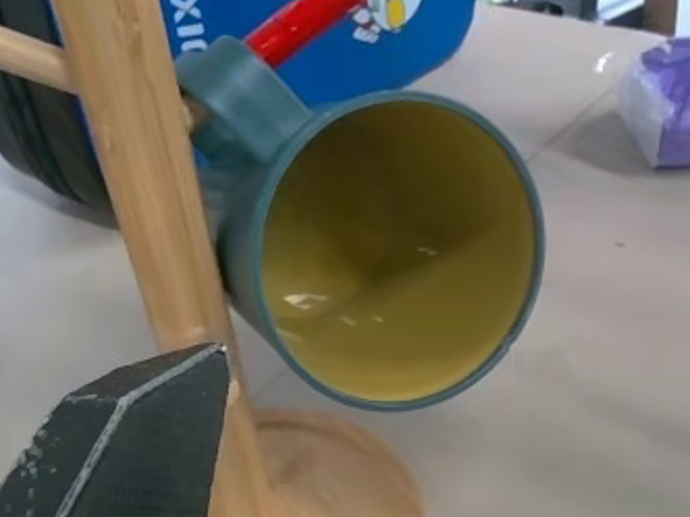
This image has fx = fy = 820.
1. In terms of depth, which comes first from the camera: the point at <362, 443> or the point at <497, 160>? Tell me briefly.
the point at <497, 160>
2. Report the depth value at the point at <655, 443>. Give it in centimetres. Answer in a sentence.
The camera is 30.0 centimetres from the point at <655, 443>.
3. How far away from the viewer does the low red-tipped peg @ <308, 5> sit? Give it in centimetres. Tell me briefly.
Somewhere near 22.4 centimetres.
